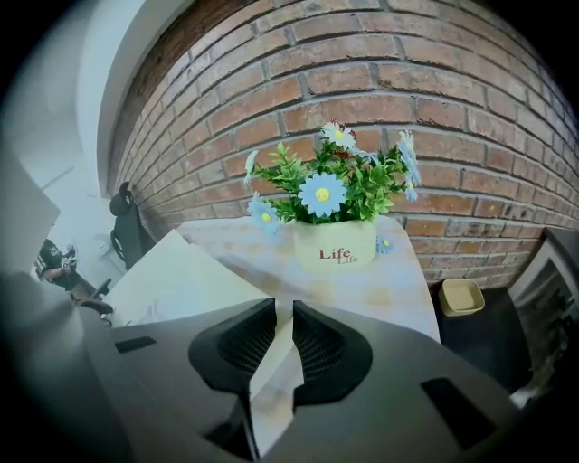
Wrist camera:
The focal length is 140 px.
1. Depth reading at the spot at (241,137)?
26.3 cm
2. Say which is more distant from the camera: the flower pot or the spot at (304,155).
the spot at (304,155)
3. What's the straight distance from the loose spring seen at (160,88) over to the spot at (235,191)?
no loose spring in view
